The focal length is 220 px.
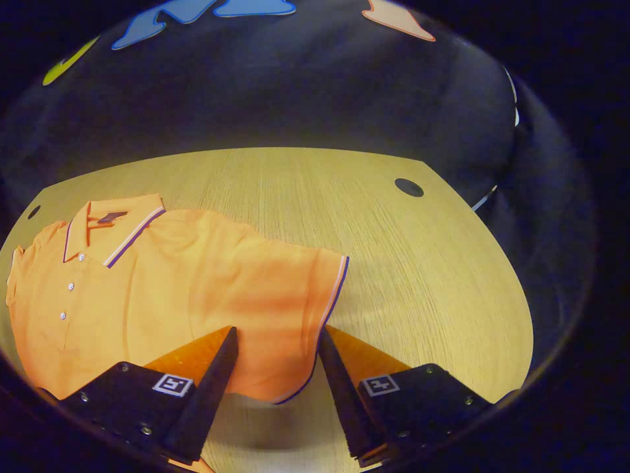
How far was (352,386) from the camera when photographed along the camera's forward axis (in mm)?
71

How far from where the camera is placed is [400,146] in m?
0.415

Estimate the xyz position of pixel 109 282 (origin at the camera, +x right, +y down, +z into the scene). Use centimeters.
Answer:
(-19.7, 5.0, 12.7)

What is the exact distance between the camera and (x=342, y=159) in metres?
0.377

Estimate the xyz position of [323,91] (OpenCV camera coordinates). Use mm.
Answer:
(30, -304, 306)

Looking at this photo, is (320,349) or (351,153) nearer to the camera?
(320,349)

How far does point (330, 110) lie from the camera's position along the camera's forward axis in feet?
1.113

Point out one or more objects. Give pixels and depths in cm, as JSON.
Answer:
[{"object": "orange short-sleeved polo shirt", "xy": [148, 296], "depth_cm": 13.4}]

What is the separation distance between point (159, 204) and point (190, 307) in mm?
169

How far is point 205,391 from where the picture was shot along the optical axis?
0.058 m

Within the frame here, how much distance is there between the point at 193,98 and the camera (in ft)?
0.853

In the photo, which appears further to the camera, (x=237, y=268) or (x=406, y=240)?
(x=406, y=240)

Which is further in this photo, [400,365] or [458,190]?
[458,190]

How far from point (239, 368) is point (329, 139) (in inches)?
17.36

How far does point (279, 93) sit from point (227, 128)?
128 millimetres

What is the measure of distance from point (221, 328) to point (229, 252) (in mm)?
80

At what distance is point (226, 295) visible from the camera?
0.149 m

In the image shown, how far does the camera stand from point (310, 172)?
32.0 centimetres
